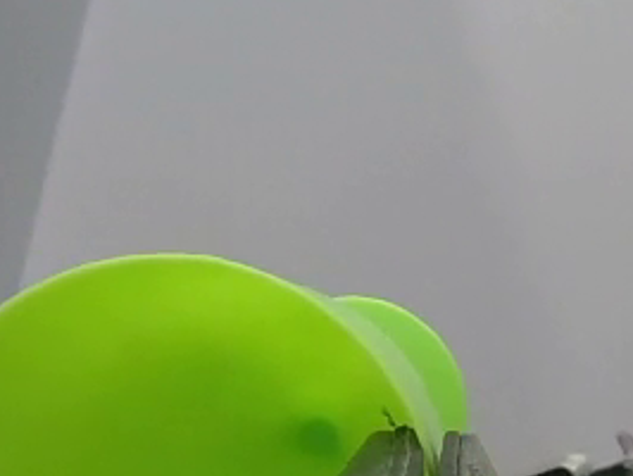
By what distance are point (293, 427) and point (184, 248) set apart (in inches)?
30.24

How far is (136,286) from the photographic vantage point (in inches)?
5.97

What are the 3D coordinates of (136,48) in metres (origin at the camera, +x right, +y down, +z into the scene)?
(-0.162, -0.173, 0.928)

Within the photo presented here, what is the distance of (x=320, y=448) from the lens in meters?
0.161

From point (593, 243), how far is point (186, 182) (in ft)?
1.259

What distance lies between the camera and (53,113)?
939 millimetres

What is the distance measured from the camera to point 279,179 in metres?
0.888

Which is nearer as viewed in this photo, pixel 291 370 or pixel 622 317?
pixel 291 370

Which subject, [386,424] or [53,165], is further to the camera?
[53,165]

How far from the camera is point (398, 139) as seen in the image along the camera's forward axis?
2.799ft

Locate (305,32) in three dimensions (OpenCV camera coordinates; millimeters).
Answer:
(-6, -183, 876)

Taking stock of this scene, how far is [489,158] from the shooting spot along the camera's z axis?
0.829m

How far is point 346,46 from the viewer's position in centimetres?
86.5

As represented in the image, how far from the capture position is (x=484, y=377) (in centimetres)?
83.0

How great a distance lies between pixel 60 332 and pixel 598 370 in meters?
0.715

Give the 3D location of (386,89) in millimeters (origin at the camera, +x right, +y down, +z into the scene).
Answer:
(65, -132, 855)

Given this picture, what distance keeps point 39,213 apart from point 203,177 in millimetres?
175

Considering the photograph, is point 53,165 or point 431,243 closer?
point 431,243

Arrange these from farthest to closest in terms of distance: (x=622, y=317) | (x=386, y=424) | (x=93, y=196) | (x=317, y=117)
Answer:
(x=93, y=196)
(x=317, y=117)
(x=622, y=317)
(x=386, y=424)

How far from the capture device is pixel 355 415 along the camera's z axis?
0.513ft

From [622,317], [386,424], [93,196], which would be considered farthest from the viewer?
[93,196]

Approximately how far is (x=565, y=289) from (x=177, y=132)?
1.279 ft

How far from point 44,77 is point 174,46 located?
0.393ft
